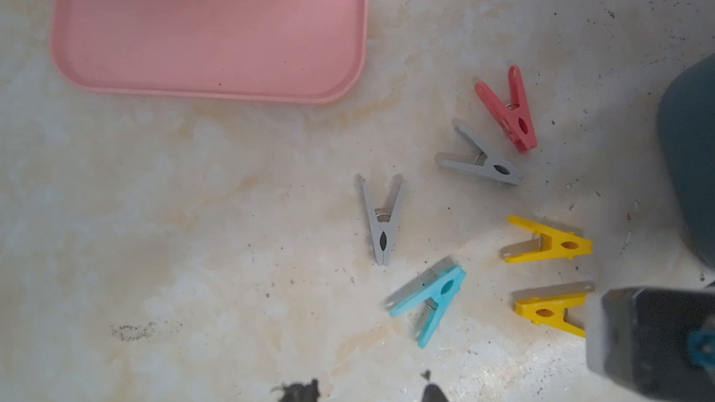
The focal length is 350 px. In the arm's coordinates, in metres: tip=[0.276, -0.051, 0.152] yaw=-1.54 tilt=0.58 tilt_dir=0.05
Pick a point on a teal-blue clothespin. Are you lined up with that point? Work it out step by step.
Teal-blue clothespin: at (436, 294)
Where the gripper would land: (354, 298)
Error right in the picture ~ 0.053 m
Error up in the picture ~ 0.004 m
Picture right, in the arm's axes = (cos(yaw), sin(yaw)) = (cos(-1.54), sin(-1.54)) = (0.031, -1.000)
Picture up, in the arm's axes = (-sin(yaw), cos(yaw)) = (1.000, 0.031)
Move = error right * picture right + error up * picture up = 0.053 * (0.031, -1.000) + 0.004 * (1.000, 0.031) = (0.006, -0.053) m
New position = tip + move = (0.276, -0.051) + (0.006, -0.053) = (0.282, -0.104) m
Distance to move = sqrt(0.006**2 + (-0.053)**2) = 0.053 m
Lined up (within 0.02 m)? 0.053 >= 0.02, so no
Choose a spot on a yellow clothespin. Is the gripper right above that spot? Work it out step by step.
Yellow clothespin: at (560, 244)
Where the gripper would land: (354, 298)
Error right in the picture ~ 0.134 m
Error up in the picture ~ 0.035 m
Picture right, in the arm's axes = (cos(yaw), sin(yaw)) = (cos(-1.54), sin(-1.54)) = (0.031, -1.000)
Picture up, in the arm's axes = (-sin(yaw), cos(yaw)) = (1.000, 0.031)
Move = error right * picture right + error up * picture up = 0.134 * (0.031, -1.000) + 0.035 * (1.000, 0.031) = (0.039, -0.133) m
New position = tip + move = (0.276, -0.051) + (0.039, -0.133) = (0.315, -0.184) m
Distance to move = sqrt(0.039**2 + (-0.133)**2) = 0.139 m
Lined up (within 0.02 m)? 0.139 >= 0.02, so no
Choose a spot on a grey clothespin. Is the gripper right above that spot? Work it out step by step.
Grey clothespin: at (381, 216)
Where the gripper would land: (354, 298)
Error right in the picture ~ 0.019 m
Error up in the picture ~ 0.052 m
Picture right, in the arm's axes = (cos(yaw), sin(yaw)) = (cos(-1.54), sin(-1.54)) = (0.031, -1.000)
Picture up, in the arm's axes = (-sin(yaw), cos(yaw)) = (1.000, 0.031)
Move = error right * picture right + error up * picture up = 0.019 * (0.031, -1.000) + 0.052 * (1.000, 0.031) = (0.053, -0.017) m
New position = tip + move = (0.276, -0.051) + (0.053, -0.017) = (0.329, -0.068) m
Distance to move = sqrt(0.053**2 + (-0.017)**2) = 0.056 m
Lined up (within 0.02 m)? 0.056 >= 0.02, so no
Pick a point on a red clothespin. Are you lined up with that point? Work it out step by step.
Red clothespin: at (512, 115)
Where the gripper would land: (354, 298)
Error right in the picture ~ 0.107 m
Error up in the picture ~ 0.115 m
Picture right, in the arm's axes = (cos(yaw), sin(yaw)) = (cos(-1.54), sin(-1.54)) = (0.031, -1.000)
Picture up, in the arm's axes = (-sin(yaw), cos(yaw)) = (1.000, 0.031)
Move = error right * picture right + error up * picture up = 0.107 * (0.031, -1.000) + 0.115 * (1.000, 0.031) = (0.118, -0.103) m
New position = tip + move = (0.276, -0.051) + (0.118, -0.103) = (0.394, -0.154) m
Distance to move = sqrt(0.118**2 + (-0.103)**2) = 0.157 m
Lined up (within 0.02 m)? 0.157 >= 0.02, so no
